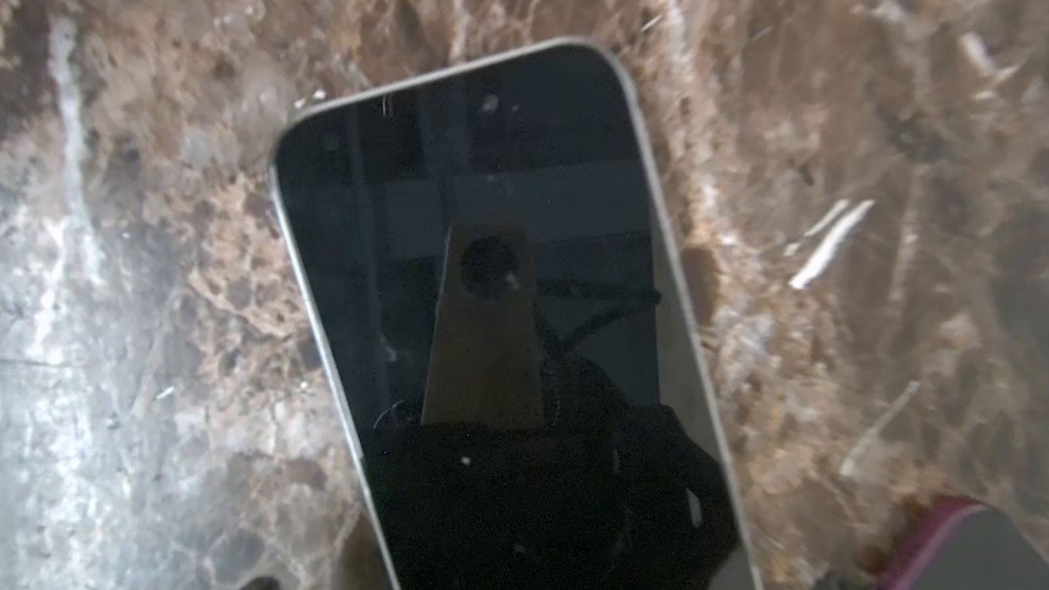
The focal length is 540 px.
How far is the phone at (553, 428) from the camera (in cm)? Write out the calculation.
Physical size ≈ 7.1 cm
Edges: (363, 480), (709, 387)
Size in the image = √((709 - 363)² + (480 - 387)²) = 358 px
Depth = focal length × physical size / size in the image = 540 × 7.1 / 358 = 10.7 cm
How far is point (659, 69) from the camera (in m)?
0.12
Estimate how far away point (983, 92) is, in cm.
12.8
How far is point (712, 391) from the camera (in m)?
0.12
